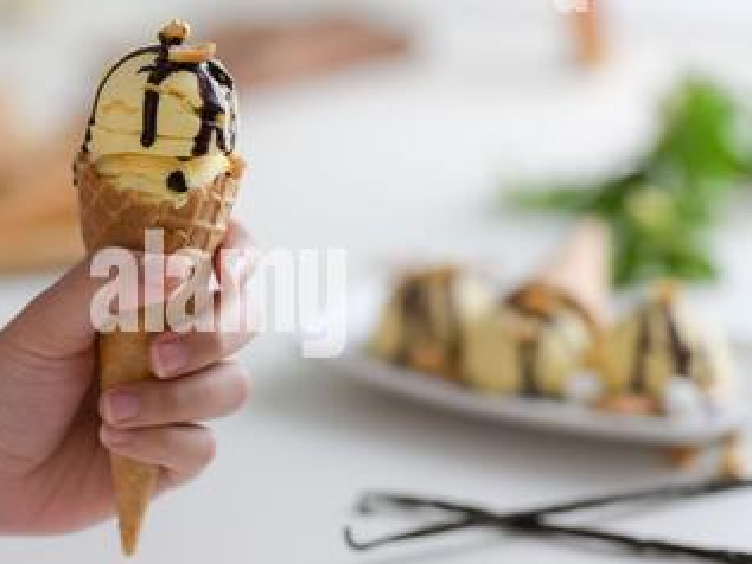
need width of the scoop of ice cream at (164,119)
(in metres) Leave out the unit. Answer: 0.049
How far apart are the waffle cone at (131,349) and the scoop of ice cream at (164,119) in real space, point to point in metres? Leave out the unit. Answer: 0.091
